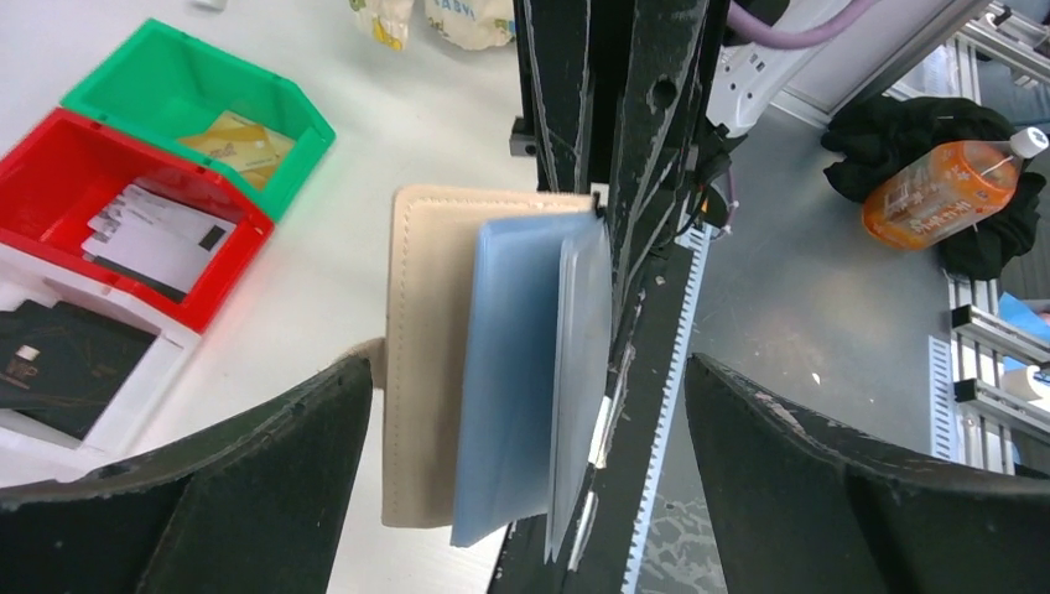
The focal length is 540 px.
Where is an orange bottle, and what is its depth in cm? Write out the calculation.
Pixel: (952, 188)
Edge pixels: (936, 147), (978, 222)
Apparent span = sqrt((978 - 936)^2 + (222 - 147)^2) = 86 px
Physical span: about 10.7 cm
Distance = focal length * physical span / apparent span = 540 * 10.7 / 86 = 67.2 cm
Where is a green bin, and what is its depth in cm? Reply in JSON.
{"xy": [169, 81], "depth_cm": 52.8}
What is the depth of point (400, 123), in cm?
61.5
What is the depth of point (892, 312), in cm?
71.5
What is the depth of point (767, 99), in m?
0.51
